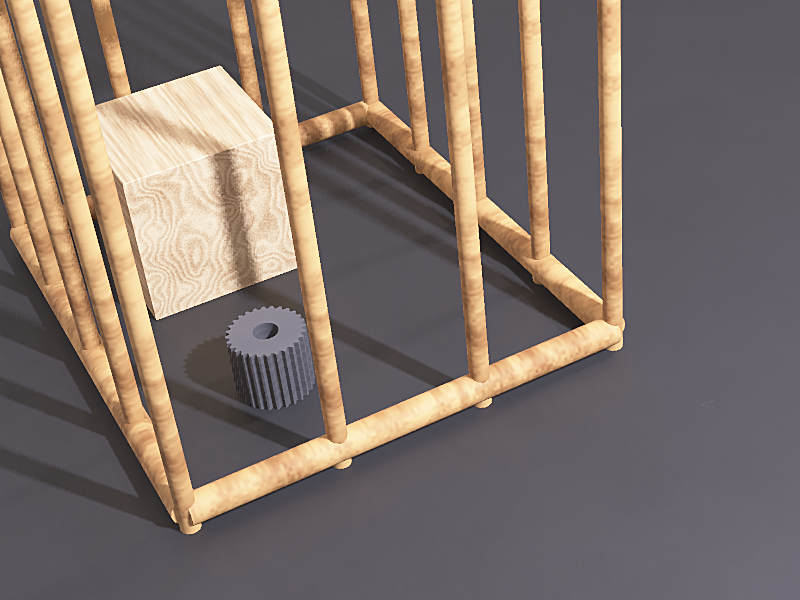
Prompt: Need depth of the spot at pixel (x=469, y=469) from the camera. No need to be exact. Tell me briefly.
Response: Roughly 0.46 metres from the viewpoint.

Prompt: Taking the spot at pixel (x=609, y=12) as the closer one, how much farther is the block at pixel (x=197, y=189)? No need to be exact. Tell me briefly.
Response: About 0.09 metres further away.

Prompt: Depth to the gear at pixel (x=270, y=357), please. No need to be exact. Tell me briefly.
Response: 0.48 metres from the camera.

Prompt: From the camera, how far is the spot at pixel (x=45, y=85)? No need to be exact. Tell me briefly.
Response: 0.40 metres from the camera.

Prompt: Estimate the real-world distance between the spot at pixel (x=524, y=523) and the spot at pixel (x=609, y=12). No need to be exact. Answer in a sentence.
Response: I get 0.15 metres.

Prompt: Which is closer to the camera if you compare the spot at pixel (x=108, y=173) and the spot at pixel (x=524, y=523)? Tell me briefly.
Response: Looks like the spot at pixel (x=108, y=173).

Prompt: What's the range from the camera to the spot at pixel (x=460, y=54)? No need to be exact. Tell me briefly.
Response: About 0.41 metres.

Prompt: i need the depth for the spot at pixel (x=532, y=153)
No need to be exact. Answer in a sentence.
Response: Its depth is about 0.50 metres.

